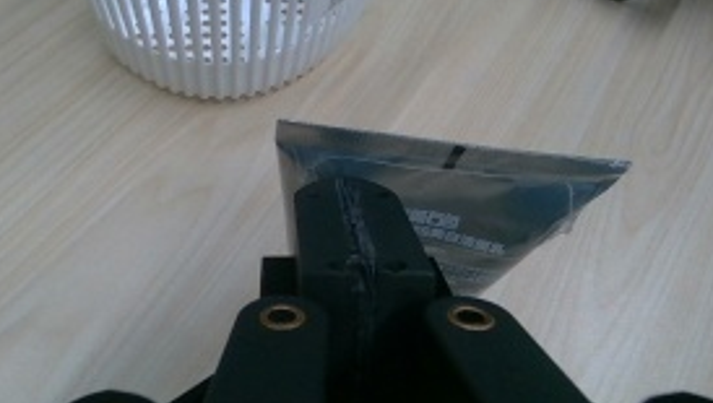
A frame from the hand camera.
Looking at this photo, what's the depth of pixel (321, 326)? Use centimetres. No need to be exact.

7 cm.

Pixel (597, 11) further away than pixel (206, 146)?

Yes.

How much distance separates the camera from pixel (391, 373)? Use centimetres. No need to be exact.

9 cm.

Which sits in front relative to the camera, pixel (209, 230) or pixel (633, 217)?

Pixel (209, 230).

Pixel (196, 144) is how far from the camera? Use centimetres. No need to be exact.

26 cm.

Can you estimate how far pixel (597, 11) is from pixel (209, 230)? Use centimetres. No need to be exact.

26 cm.

